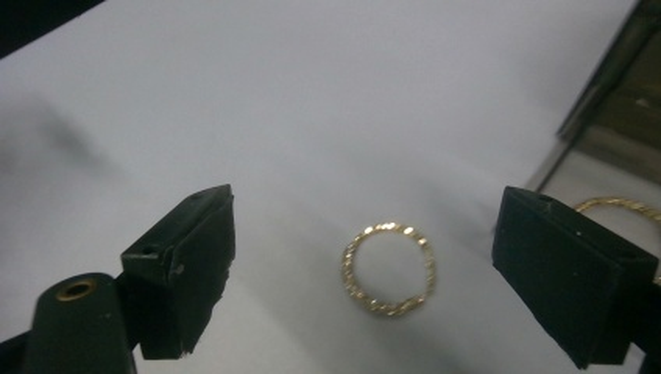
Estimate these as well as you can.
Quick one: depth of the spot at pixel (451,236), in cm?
16.3 cm or so.
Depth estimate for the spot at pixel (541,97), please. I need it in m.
I'd estimate 0.197 m.
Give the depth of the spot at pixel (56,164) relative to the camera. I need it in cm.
24.0 cm, roughly.
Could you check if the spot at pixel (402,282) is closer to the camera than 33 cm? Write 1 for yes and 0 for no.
1
